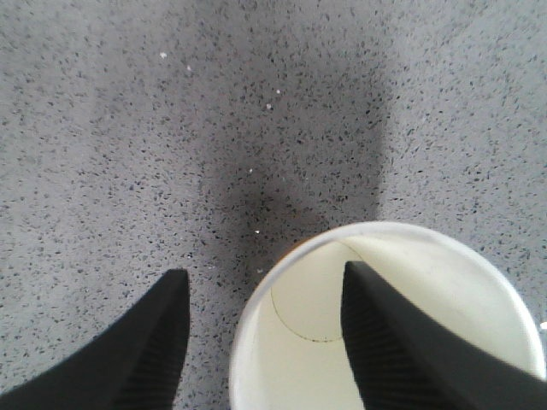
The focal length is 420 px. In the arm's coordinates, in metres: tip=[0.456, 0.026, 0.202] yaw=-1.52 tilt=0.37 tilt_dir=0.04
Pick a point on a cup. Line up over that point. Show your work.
Cup: at (443, 279)
Going straight down, the gripper lands at: (263, 284)
Offset right in the image ≈ 0.062 m
Offset up in the image ≈ -0.001 m
Image right, in the arm's axes = (cos(yaw), sin(yaw)) = (cos(-1.52), sin(-1.52)) = (0.051, -0.999)
Image up, in the arm's axes = (-sin(yaw), cos(yaw)) = (0.999, 0.051)
Move = offset right * image right + offset up * image up = 0.062 * (0.051, -0.999) + (-0.001) * (0.999, 0.051) = (0.002, -0.062) m
New position = tip + move = (0.456, 0.026) + (0.002, -0.062) = (0.458, -0.036) m
Length of the move = sqrt(0.002^2 + (-0.062)^2) = 0.062 m
Lined up before the move (within 0.02 m)? 0.062 >= 0.02, so no
